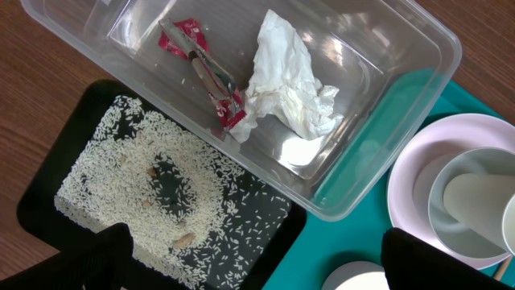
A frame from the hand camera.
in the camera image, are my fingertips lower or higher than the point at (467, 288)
Higher
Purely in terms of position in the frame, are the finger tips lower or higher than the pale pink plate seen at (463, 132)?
Lower
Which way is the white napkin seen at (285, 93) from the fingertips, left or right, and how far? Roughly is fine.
Right: 3 centimeters
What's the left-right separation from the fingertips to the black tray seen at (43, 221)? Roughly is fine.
Left: 26 centimeters
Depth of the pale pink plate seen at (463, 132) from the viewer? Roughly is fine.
31 centimeters
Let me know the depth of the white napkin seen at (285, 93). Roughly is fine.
26 centimeters
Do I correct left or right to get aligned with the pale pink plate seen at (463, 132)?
Right
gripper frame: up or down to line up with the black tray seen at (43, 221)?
Down
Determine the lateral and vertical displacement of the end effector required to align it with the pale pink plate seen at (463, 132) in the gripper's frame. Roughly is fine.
Right: 25 centimeters, down: 5 centimeters
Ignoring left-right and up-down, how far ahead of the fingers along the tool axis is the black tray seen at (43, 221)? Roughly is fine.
17 centimeters
